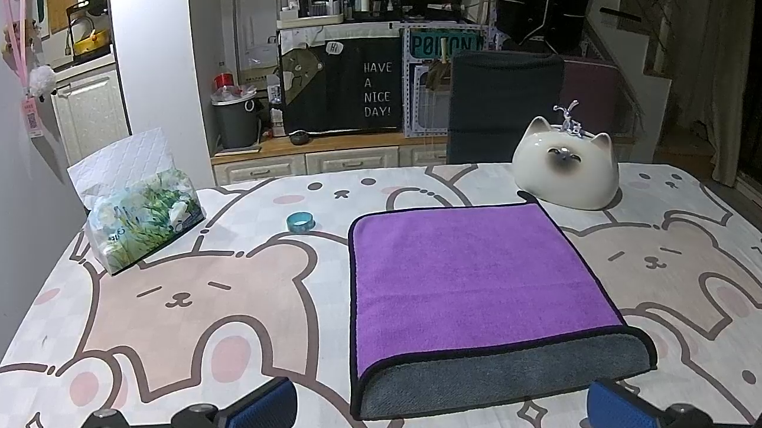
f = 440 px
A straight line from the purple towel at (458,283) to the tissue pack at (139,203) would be 46 centimetres long.
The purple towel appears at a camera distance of 51 centimetres.
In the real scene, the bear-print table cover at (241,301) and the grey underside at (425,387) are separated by 25 centimetres, point to point.
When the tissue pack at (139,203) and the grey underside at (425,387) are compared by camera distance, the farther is the tissue pack.
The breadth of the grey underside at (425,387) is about 4 centimetres.
